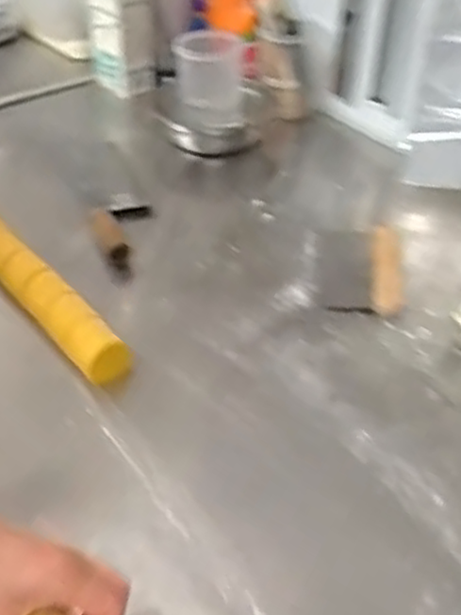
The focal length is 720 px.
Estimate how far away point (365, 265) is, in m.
0.848
